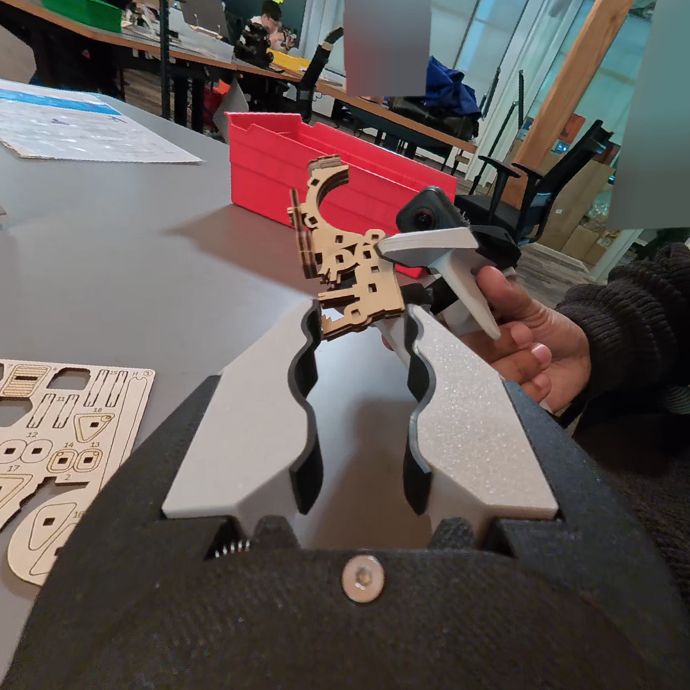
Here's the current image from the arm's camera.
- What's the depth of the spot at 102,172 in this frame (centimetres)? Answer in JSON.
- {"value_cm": 43.4}
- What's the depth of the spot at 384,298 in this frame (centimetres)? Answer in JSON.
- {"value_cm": 14.4}
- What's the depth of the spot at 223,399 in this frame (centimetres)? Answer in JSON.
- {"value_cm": 8.9}
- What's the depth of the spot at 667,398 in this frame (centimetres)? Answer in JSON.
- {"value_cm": 29.3}
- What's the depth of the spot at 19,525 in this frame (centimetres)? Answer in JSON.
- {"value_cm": 15.2}
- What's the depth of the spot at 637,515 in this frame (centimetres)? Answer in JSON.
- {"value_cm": 16.0}
